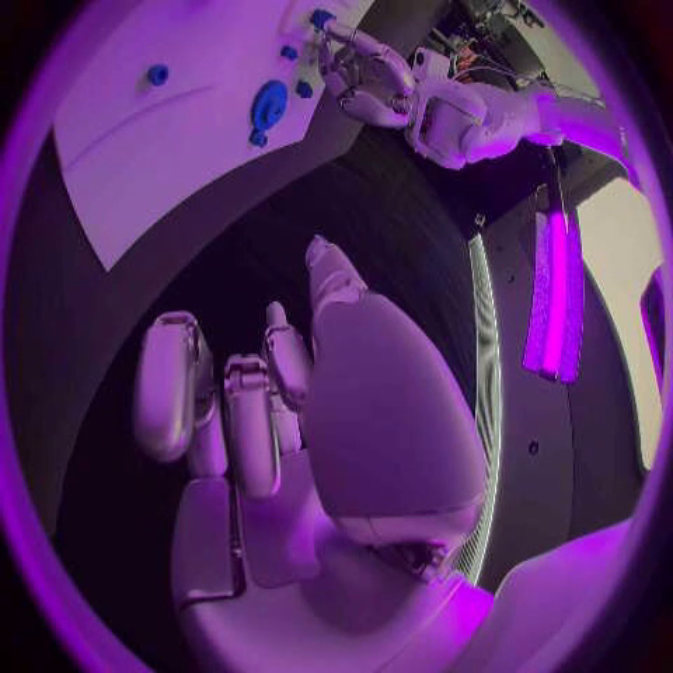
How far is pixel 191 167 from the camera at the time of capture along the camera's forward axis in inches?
5.82

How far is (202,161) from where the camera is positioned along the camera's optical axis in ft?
0.518

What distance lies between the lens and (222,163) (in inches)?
7.41

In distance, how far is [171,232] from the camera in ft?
0.601

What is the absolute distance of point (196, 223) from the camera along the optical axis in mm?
224

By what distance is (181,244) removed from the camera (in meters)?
0.218

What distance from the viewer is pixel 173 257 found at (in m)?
0.215

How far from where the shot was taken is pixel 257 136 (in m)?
0.196

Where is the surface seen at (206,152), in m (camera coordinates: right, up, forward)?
(-0.147, 0.173, 0.153)

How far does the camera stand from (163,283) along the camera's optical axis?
22.3 centimetres
